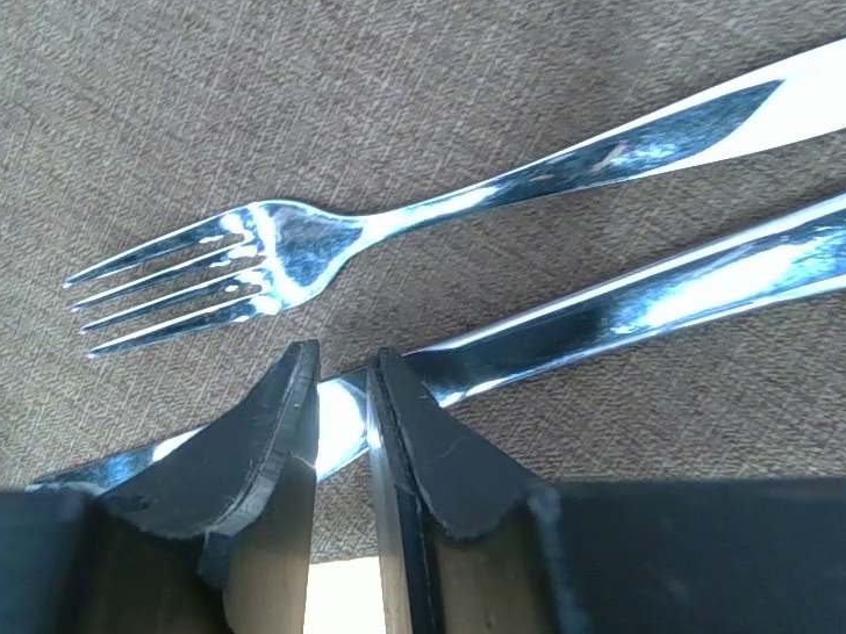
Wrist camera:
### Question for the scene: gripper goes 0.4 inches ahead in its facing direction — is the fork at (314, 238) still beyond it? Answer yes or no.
Yes

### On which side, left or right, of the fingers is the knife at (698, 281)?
Right

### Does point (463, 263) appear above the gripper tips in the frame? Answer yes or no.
Yes

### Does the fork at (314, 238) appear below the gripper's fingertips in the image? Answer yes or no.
No

